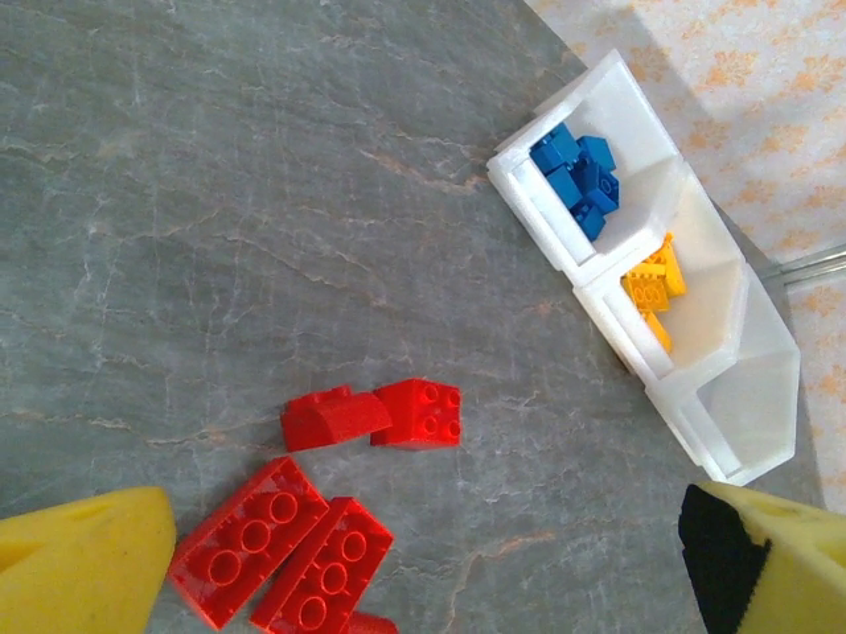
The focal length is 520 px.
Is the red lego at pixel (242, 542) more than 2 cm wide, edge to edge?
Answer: Yes
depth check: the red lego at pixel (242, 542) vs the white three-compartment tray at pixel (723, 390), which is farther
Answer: the white three-compartment tray
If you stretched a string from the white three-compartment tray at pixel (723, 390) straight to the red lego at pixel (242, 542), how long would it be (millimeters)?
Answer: It's about 521 mm.
